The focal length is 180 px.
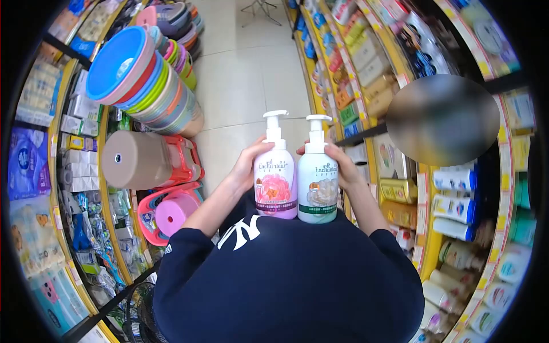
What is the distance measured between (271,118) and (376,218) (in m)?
0.299

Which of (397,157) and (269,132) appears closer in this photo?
(269,132)

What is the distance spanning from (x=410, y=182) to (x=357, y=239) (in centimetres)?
38.8

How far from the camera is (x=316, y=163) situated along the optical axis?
293mm

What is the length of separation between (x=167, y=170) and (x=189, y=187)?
1.246ft

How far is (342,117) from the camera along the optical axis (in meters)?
0.832

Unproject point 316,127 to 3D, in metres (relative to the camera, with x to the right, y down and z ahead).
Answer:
(0.082, -0.090, 0.310)

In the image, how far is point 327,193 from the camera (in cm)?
29.2

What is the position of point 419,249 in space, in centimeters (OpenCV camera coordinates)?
(44.6, 22.3, 35.4)

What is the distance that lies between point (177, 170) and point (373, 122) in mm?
993

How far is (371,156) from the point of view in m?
0.621

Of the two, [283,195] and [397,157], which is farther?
[397,157]

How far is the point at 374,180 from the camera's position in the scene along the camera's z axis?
617 mm

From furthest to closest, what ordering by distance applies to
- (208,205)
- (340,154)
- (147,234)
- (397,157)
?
(147,234) > (397,157) > (208,205) > (340,154)

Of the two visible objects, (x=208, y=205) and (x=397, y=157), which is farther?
(x=397, y=157)

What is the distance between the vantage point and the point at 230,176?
0.304 meters

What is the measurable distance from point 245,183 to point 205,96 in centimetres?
133.8

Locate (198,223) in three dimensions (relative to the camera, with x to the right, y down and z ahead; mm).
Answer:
(-146, 95, 314)

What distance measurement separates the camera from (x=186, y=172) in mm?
1001

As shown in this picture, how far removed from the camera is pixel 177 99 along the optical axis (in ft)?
2.533

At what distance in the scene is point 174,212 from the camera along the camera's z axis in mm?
826

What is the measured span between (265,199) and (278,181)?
0.123 ft

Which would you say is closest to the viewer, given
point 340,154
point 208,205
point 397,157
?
point 340,154
